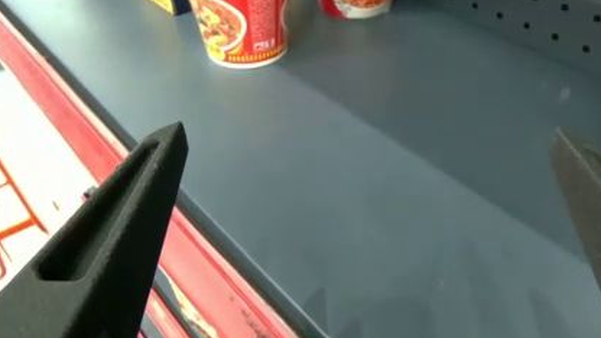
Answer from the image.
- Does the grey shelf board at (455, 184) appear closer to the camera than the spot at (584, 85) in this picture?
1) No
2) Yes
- 2) Yes
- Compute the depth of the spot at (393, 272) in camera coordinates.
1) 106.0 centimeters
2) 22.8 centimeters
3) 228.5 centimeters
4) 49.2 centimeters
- 2) 22.8 centimeters
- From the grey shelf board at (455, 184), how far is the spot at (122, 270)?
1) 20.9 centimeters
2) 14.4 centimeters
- 1) 20.9 centimeters
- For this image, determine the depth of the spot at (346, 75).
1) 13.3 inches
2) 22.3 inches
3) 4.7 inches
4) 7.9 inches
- 1) 13.3 inches
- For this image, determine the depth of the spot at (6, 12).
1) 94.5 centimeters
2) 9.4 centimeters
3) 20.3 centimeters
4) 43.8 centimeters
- 4) 43.8 centimeters
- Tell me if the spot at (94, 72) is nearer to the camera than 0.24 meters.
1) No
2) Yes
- 1) No
